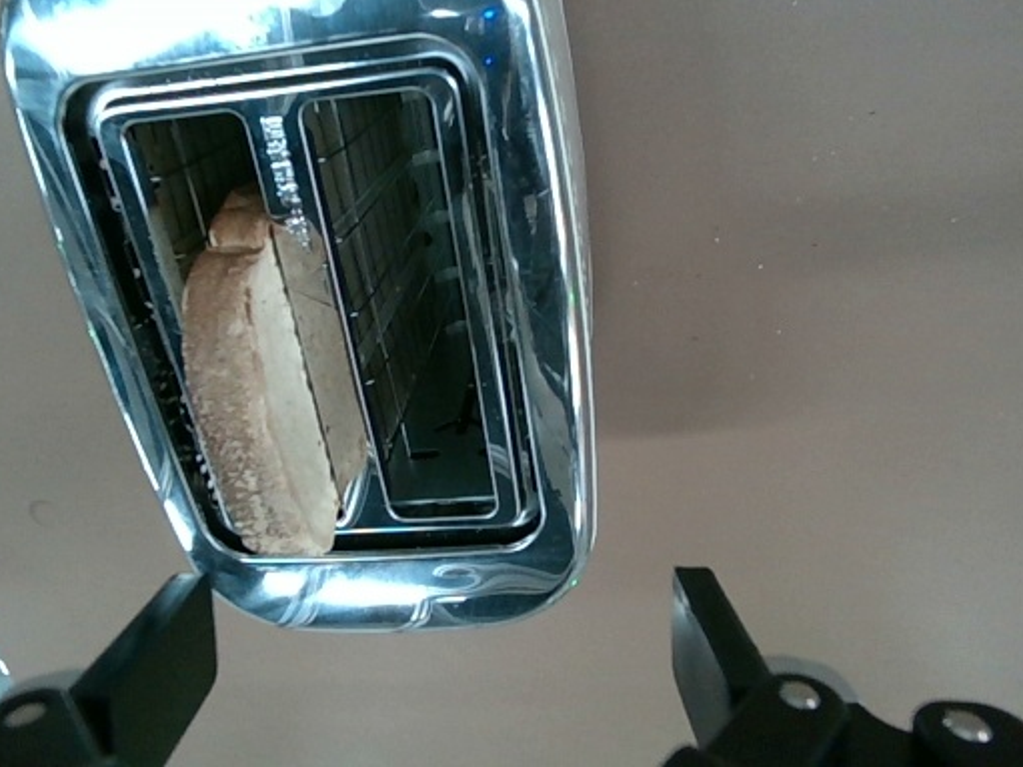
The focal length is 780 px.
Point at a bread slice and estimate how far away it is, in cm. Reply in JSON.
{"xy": [275, 401], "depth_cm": 20.4}
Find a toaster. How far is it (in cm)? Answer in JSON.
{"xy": [327, 37], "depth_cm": 19.5}
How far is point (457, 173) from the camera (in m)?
0.208
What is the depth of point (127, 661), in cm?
11.7
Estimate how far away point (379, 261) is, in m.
0.274
